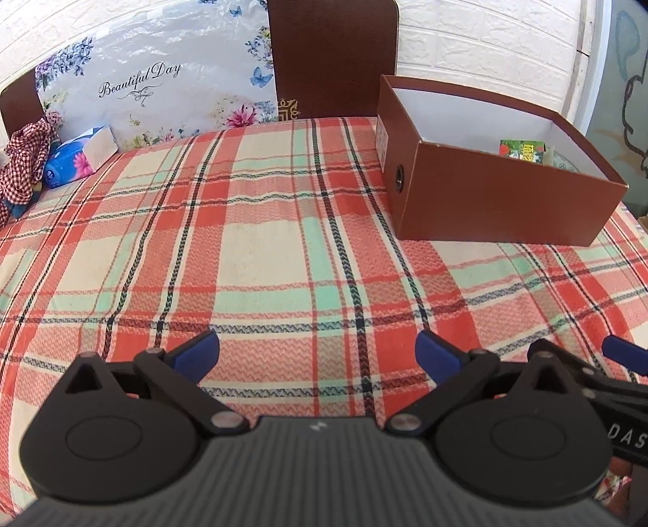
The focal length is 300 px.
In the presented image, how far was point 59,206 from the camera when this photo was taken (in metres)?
0.347

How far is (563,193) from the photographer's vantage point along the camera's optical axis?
21.3 cm

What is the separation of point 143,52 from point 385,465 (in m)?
0.577

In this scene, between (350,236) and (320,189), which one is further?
(320,189)

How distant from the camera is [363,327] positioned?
21.6 cm

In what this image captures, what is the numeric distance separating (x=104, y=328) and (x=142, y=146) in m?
0.414

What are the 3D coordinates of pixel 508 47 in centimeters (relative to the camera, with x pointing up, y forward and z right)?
(43.4, 39.8, 38.8)

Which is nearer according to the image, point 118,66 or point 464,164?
point 464,164

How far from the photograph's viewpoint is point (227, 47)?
0.378 m

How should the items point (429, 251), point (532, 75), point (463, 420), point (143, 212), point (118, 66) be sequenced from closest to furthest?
point (463, 420) < point (429, 251) < point (143, 212) < point (118, 66) < point (532, 75)

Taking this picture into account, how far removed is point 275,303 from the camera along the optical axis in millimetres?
233

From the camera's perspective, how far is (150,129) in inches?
17.95

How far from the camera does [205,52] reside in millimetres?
377

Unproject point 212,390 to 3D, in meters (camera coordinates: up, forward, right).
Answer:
(-0.086, 0.182, -0.070)

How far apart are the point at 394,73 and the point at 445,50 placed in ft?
0.407

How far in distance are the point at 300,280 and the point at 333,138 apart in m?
0.256

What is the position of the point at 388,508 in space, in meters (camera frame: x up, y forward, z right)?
(-0.041, 0.037, 0.012)

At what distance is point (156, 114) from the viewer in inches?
17.22

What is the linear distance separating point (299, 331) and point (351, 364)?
0.148 ft

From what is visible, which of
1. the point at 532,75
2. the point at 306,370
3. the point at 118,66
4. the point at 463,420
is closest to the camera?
the point at 463,420

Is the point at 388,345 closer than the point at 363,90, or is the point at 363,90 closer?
the point at 388,345

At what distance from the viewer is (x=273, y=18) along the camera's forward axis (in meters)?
0.354

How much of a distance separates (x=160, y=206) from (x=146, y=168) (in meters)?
0.123
